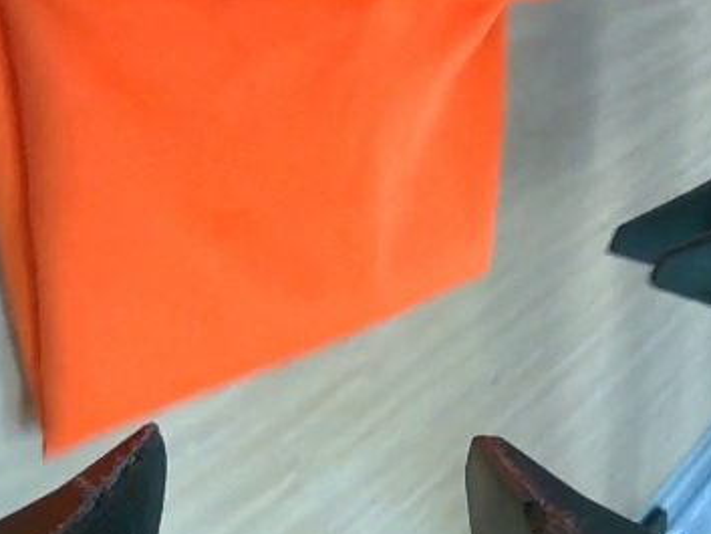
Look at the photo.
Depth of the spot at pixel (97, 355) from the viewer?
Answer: About 22.3 cm
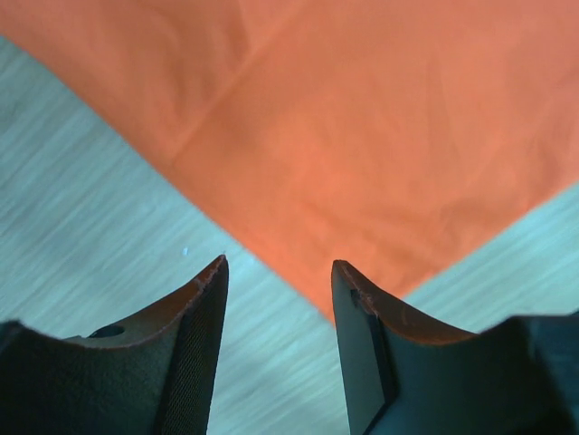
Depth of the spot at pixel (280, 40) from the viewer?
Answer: About 19.3 cm
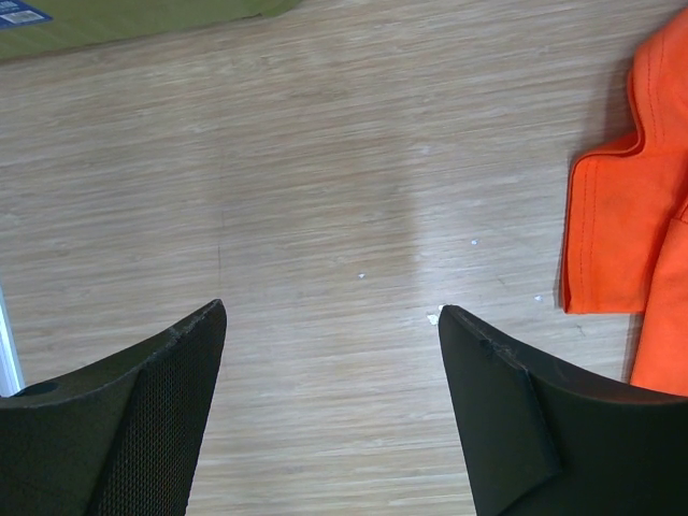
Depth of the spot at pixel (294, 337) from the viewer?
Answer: About 31.2 cm
